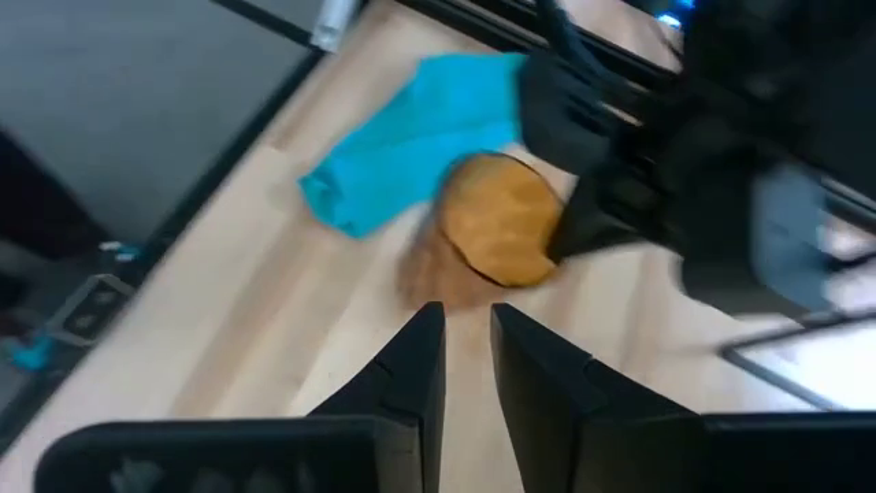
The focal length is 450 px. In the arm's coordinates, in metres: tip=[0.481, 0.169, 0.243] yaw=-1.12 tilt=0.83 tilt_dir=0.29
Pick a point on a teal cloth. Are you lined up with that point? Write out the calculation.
Teal cloth: at (448, 118)
Spot straight below the gripper: (394, 418)
Error right in the picture ≈ 0.038 m
Error up in the picture ≈ 0.271 m
Picture right, in the arm's axes = (cos(yaw), sin(yaw)) = (cos(-1.12), sin(-1.12)) = (0.436, -0.900)
Picture up, in the arm's axes = (-sin(yaw), cos(yaw)) = (0.900, 0.436)
Move = error right * picture right + error up * picture up = 0.038 * (0.436, -0.900) + 0.271 * (0.900, 0.436) = (0.260, 0.084) m
Target = tip + move = (0.481, 0.169) + (0.260, 0.084) = (0.741, 0.253) m
Distance to move = sqrt(0.260^2 + 0.084^2) = 0.273 m
Lined up (within 0.02 m)? 0.273 >= 0.02, so no
